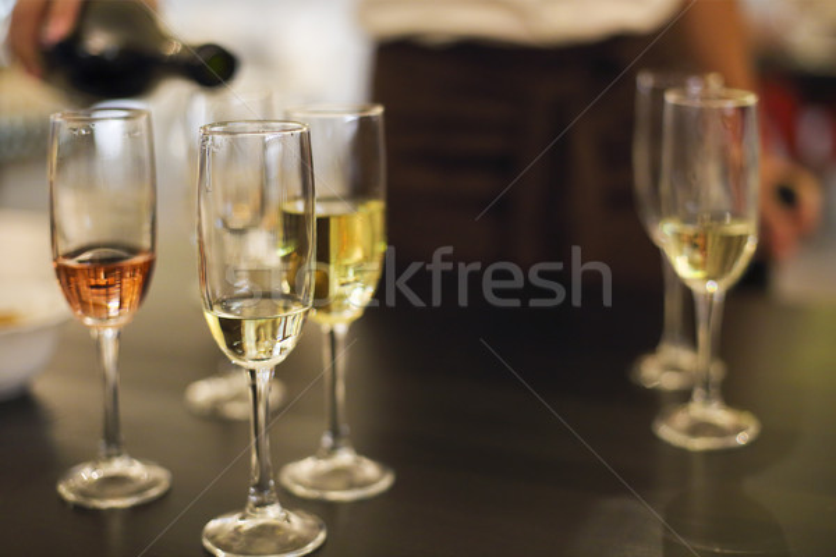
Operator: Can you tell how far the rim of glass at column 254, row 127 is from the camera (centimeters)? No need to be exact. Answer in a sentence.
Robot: The camera is separated from the rim of glass at column 254, row 127 by 72 centimetres.
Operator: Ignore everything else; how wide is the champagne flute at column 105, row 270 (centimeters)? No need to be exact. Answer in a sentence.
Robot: The physical width of the champagne flute at column 105, row 270 comes out to 5 centimetres.
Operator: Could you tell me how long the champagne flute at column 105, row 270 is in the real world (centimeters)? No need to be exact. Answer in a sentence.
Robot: Measured end to end, the champagne flute at column 105, row 270 is approximately 20 centimetres.
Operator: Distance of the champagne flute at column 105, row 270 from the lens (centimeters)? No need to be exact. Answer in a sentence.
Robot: As far as I can tell, the champagne flute at column 105, row 270 is 79 centimetres from the camera.
